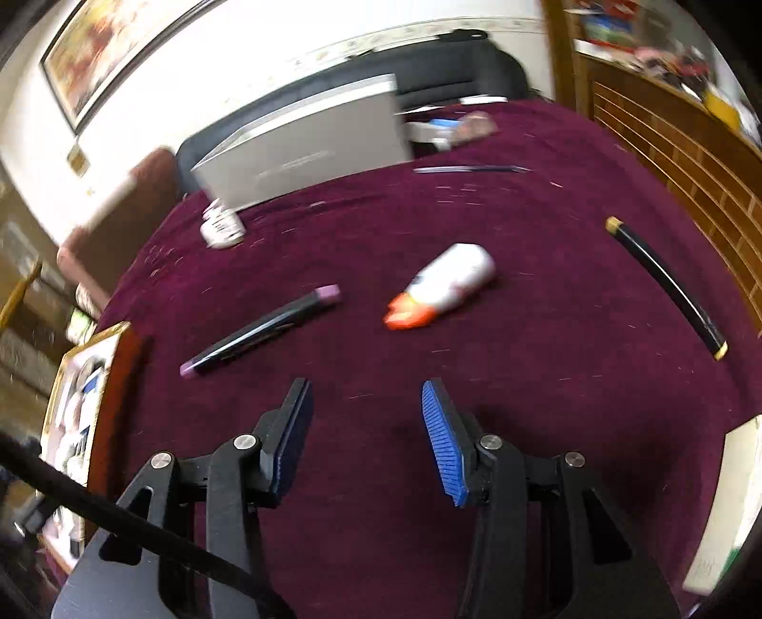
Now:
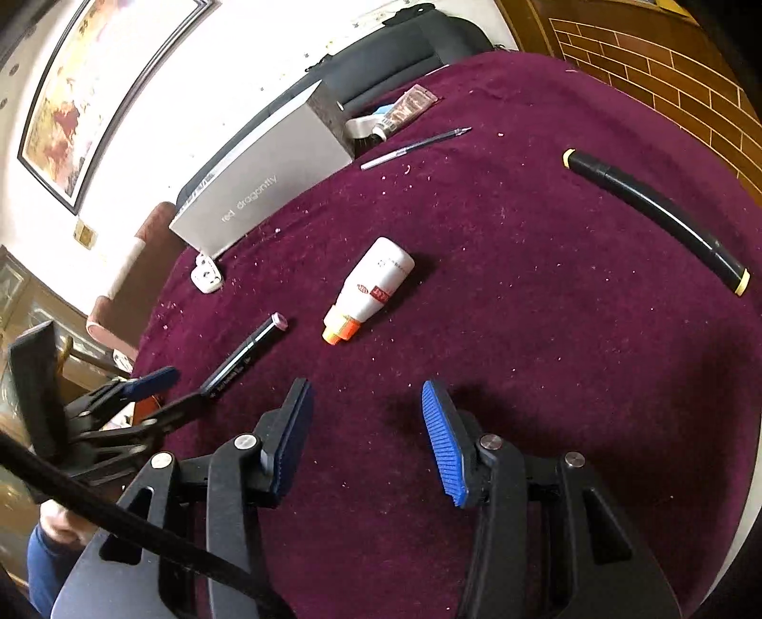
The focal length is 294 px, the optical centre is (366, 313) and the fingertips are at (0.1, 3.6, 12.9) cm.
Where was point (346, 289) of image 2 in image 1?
[422, 279]
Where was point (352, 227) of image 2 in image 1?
[411, 224]
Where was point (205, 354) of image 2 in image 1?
[214, 313]
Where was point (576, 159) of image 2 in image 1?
[622, 230]
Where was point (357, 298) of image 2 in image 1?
[436, 290]
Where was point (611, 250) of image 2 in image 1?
[635, 305]
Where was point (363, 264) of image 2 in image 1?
[444, 260]
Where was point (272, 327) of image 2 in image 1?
[318, 300]
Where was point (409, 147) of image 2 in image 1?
[470, 167]
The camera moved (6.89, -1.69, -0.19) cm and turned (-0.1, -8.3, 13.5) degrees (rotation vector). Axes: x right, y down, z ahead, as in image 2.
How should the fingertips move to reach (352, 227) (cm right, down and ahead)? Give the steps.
In image 1: (411, 224)
Lens distortion: small
With the camera's turn undone = (411, 224) rotated by (0.1, 8.3, -13.5) degrees = (432, 208)
Shift in x = 432 − 352 = 80 px
Pixels from centre = 432 − 366 = 66 px
Depth = (focal length × move right − pixels from centre × move ahead) / shift = (294 × 6.89 − 66 × (-0.19)) / 80 = (2025.66 − (-12.54)) / 80 = 2038.2 / 80 = 25.5 cm
Right of the camera = (x − centre x) × depth / focal length = (352 − 366) × 25.5 / 294 = -1.2 cm
Down from the camera = (y − centre y) × depth / focal length = (227 − 313) × 25.5 / 294 = -7.5 cm
From the fingertips = (right, down, depth) − fingertips = (-1.2, -7.5, 25.5) − (0.1, 3.6, 12.9) = (-1.3, -11.1, 12.6) cm
Between the fingers? no
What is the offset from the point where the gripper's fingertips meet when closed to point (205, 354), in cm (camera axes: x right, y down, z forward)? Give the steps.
In image 1: (214, 313)
Lens distortion: too large to triangulate
Depth ≈ 29.4 cm
Right of the camera ≈ -18.1 cm
Down from the camera ≈ 4.7 cm
From the fingertips = (right, down, depth) − fingertips = (-18.1, 4.7, 29.4) − (0.1, 3.6, 12.9) = (-18.2, 1.1, 16.5) cm
Between the fingers? no
